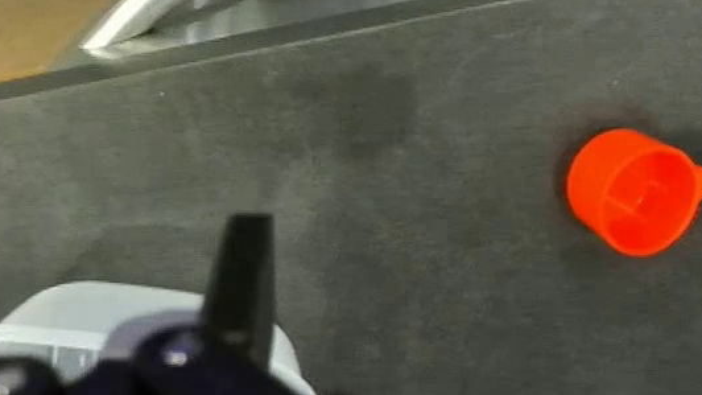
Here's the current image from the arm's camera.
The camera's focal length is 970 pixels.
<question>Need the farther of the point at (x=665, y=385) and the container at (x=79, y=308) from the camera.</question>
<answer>the point at (x=665, y=385)</answer>
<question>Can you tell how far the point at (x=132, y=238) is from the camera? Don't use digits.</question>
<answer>forty-nine centimetres</answer>
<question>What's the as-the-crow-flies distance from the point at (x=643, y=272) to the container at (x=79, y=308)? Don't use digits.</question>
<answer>twenty-eight centimetres</answer>
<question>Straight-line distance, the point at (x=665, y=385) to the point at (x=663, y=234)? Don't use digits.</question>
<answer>twelve centimetres</answer>
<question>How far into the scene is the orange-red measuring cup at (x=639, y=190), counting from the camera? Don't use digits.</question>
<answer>forty-five centimetres</answer>
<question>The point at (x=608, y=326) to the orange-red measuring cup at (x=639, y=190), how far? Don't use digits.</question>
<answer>ten centimetres</answer>
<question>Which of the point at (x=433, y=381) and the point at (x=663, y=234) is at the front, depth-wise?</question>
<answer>the point at (x=663, y=234)</answer>
